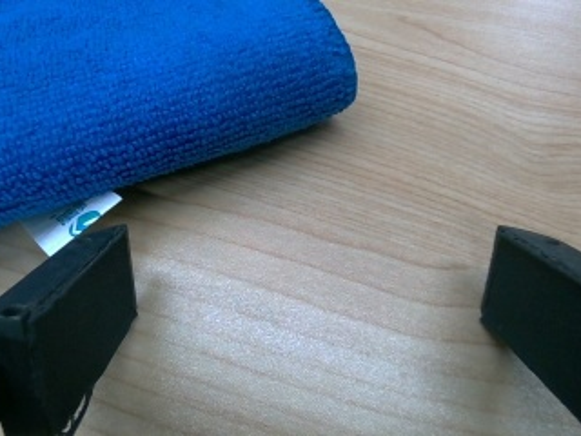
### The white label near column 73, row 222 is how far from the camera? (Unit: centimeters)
Roughly 9.0 cm.

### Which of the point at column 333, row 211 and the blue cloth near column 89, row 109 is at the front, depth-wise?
The blue cloth near column 89, row 109 is in front.

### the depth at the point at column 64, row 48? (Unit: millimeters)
95 mm or so.

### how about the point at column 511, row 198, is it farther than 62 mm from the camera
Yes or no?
yes

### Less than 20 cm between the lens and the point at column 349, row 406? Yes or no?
yes

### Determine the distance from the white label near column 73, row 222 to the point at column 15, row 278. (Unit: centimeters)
Around 2.8 cm.

